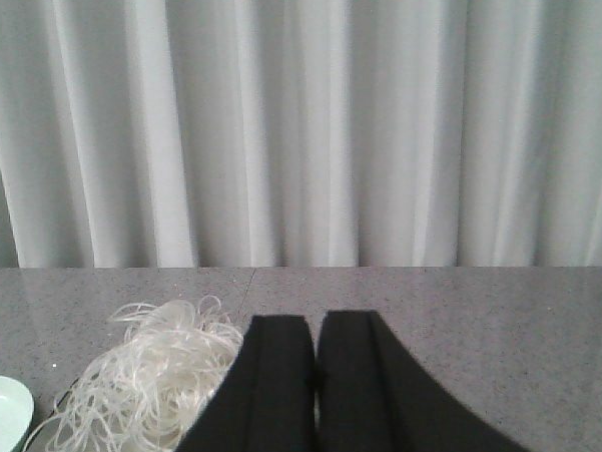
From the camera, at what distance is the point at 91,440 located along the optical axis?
41.7 centimetres

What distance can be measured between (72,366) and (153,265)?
11.51 inches

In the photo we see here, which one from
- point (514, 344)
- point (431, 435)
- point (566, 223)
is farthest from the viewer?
point (566, 223)

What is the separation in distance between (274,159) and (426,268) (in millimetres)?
297

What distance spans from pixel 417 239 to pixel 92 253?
1.793 ft

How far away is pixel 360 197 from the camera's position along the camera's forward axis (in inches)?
31.41

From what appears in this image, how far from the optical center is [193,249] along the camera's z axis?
0.833 m

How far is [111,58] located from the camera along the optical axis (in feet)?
2.422

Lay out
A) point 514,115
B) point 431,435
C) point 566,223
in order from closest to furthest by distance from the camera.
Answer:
point 431,435
point 514,115
point 566,223

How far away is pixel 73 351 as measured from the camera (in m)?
0.600

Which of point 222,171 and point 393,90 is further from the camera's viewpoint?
point 222,171

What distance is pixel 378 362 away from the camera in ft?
0.296

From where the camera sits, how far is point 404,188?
0.782 meters

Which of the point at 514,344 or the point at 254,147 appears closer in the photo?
the point at 514,344

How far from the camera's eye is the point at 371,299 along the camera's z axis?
0.702m

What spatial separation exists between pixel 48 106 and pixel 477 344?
2.327 ft

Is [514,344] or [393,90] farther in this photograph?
[393,90]

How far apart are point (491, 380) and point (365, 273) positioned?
0.946 feet

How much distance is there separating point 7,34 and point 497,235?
799 mm

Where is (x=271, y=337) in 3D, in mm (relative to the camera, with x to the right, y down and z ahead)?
(-6, 22, 97)

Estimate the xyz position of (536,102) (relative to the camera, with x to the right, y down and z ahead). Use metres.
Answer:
(0.337, -0.177, 0.707)

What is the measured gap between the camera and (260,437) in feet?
0.234

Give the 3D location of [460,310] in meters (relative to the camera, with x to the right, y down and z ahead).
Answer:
(0.214, 0.113, 0.667)
